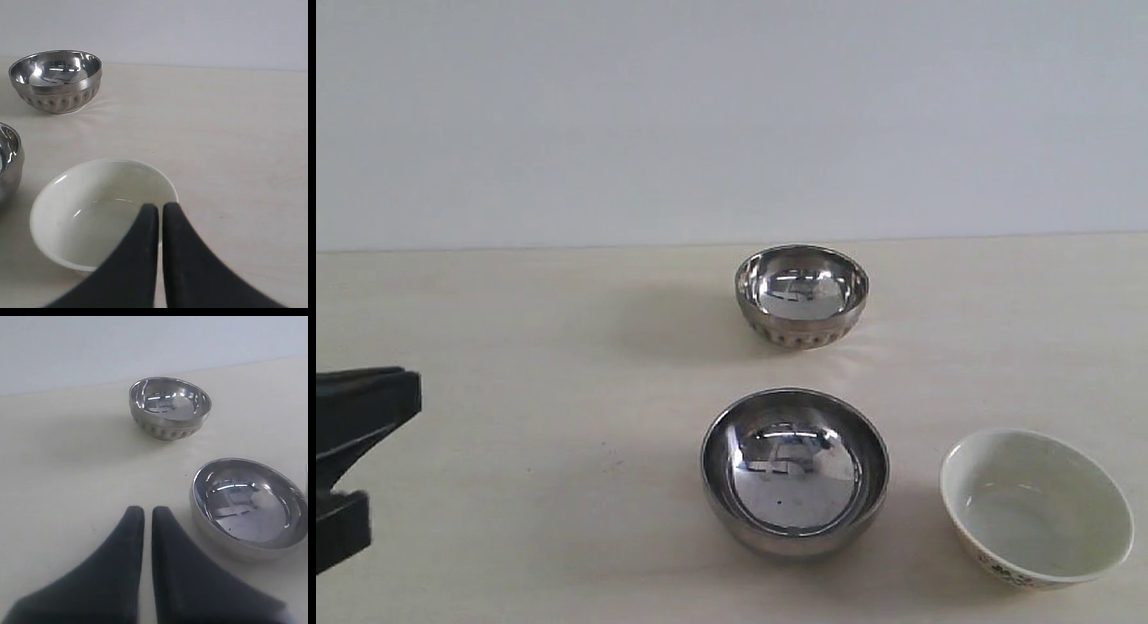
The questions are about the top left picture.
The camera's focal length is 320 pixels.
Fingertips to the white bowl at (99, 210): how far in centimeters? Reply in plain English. The gap is 23.9 centimetres.
